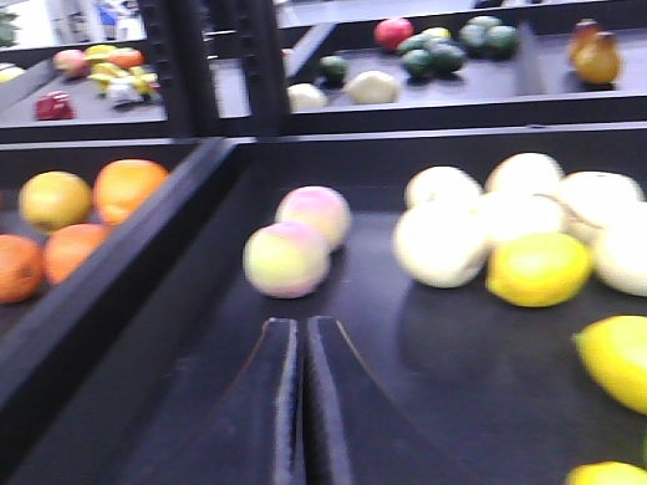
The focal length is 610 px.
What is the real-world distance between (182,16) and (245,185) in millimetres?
256

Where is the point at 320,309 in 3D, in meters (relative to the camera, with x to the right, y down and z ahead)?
(-0.004, 0.064, 0.599)

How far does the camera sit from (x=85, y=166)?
0.922 meters

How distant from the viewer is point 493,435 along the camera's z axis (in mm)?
446

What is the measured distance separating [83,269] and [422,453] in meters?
0.550

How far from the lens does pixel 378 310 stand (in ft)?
1.930

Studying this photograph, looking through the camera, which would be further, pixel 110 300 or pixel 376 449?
pixel 110 300

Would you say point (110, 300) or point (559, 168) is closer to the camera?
point (110, 300)

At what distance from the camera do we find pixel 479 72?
125.6cm

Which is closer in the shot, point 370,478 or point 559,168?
point 370,478

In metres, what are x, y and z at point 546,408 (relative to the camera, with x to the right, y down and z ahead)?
(0.162, 0.120, 0.465)

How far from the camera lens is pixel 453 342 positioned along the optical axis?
21.23 inches

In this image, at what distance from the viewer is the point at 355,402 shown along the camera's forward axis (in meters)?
0.087

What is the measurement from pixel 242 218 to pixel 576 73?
704 millimetres

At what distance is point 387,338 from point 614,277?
205 millimetres

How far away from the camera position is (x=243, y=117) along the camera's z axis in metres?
0.942

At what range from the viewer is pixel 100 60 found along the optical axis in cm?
163.1

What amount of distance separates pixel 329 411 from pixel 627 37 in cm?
150.1

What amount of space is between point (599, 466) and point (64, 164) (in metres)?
0.826

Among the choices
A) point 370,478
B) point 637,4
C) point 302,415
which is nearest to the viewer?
point 370,478

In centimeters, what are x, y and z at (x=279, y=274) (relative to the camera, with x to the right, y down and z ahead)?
(-4.3, 3.1, 59.1)

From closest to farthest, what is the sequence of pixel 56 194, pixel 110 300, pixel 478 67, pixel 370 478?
pixel 370 478, pixel 110 300, pixel 56 194, pixel 478 67

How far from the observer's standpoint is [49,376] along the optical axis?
462mm
